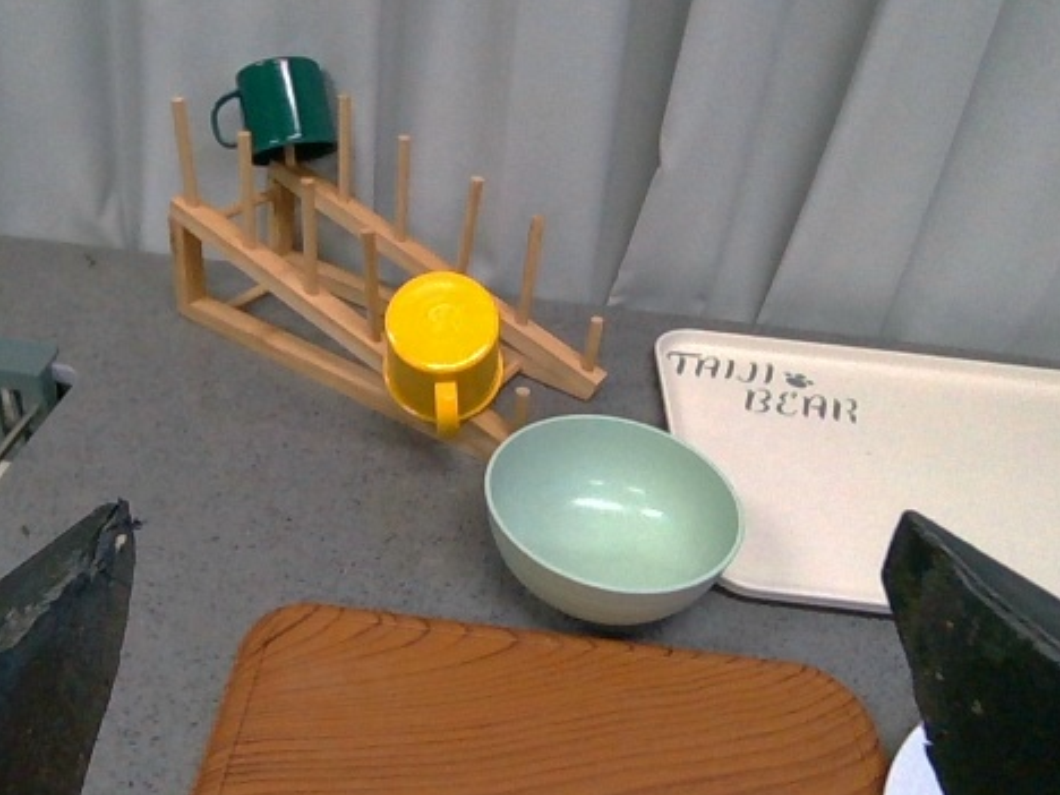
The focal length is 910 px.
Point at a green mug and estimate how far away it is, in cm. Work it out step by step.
Position in the image: (284, 103)
Edges: (270, 60), (276, 162)
Size in pixels = sqrt((276 - 270)**2 + (162 - 60)**2) = 102 px
Real size ~ 7.7 cm
Distance = focal length * real size / size in pixels = 910 * 7.7 / 102 = 68.7 cm
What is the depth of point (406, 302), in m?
0.532
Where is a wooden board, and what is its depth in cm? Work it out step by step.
Position in the image: (519, 766)
Edges: (207, 753), (882, 753)
Size in pixels = 882 - 207 = 675 px
Real size ~ 30.7 cm
Distance = focal length * real size / size in pixels = 910 * 30.7 / 675 = 41.4 cm
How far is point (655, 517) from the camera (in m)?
0.524
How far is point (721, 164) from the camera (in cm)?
68.9
